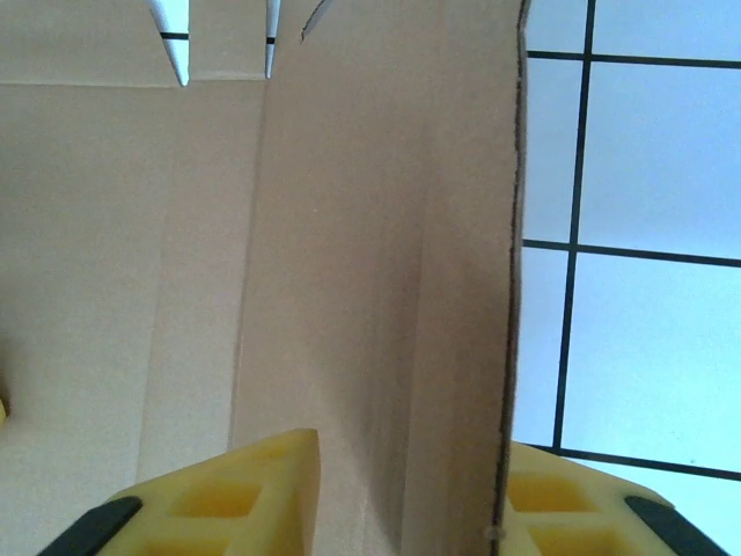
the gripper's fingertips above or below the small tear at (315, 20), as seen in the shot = below
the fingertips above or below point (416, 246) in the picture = below
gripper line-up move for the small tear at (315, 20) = left 33 mm; up 90 mm
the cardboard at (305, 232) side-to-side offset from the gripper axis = left 36 mm
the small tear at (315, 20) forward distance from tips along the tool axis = 217 mm
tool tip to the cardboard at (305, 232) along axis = 154 mm
